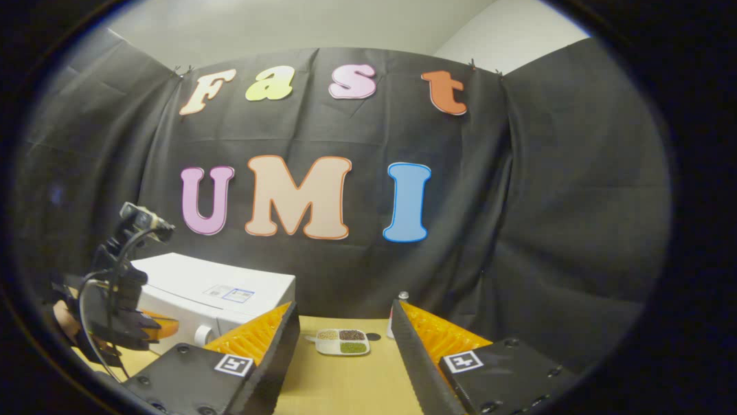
Input: Check: the spot at pixel column 211, row 76 nearer than 20 in to camera? Write 1 for yes and 0 for no.
Output: 0
Input: Depth check: which is nearer the camera, the microwave oven seen at column 213, row 293 or the spot at pixel column 441, row 108?
Output: The microwave oven seen at column 213, row 293.
Input: Depth estimate for the spot at pixel column 347, row 222, please. Use inches. Round it.
Output: About 30 in.
Input: Work out whether the spot at pixel column 522, row 266 or the spot at pixel column 468, row 174 is the more distant one.
Output: The spot at pixel column 468, row 174.
